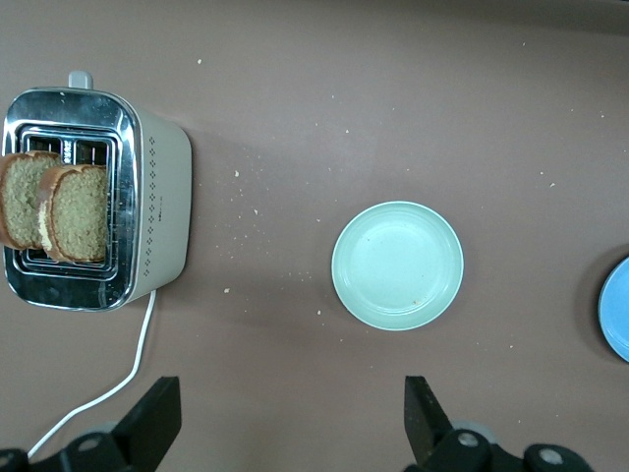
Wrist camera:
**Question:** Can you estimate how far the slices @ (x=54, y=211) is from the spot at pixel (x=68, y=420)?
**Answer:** The distance of the spot at pixel (x=68, y=420) from the slices @ (x=54, y=211) is about 451 mm.

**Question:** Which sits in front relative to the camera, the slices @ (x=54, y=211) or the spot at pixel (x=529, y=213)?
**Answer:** Looking at the slices @ (x=54, y=211) and the spot at pixel (x=529, y=213), what sits nearer the lens is the slices @ (x=54, y=211).

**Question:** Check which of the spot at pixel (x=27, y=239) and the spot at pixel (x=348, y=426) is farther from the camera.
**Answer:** Looking at the spot at pixel (x=27, y=239) and the spot at pixel (x=348, y=426), the one further back is the spot at pixel (x=348, y=426).

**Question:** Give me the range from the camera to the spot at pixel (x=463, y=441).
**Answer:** From the viewpoint of this photo, the spot at pixel (x=463, y=441) is 103 mm away.

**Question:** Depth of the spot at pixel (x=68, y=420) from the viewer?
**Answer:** The estimated depth of the spot at pixel (x=68, y=420) from the camera is 637 mm.

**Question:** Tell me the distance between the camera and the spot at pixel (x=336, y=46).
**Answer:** Looking through the camera, the spot at pixel (x=336, y=46) is about 566 mm away.

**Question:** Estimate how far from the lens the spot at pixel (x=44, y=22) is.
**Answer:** The spot at pixel (x=44, y=22) is at a depth of 574 mm.

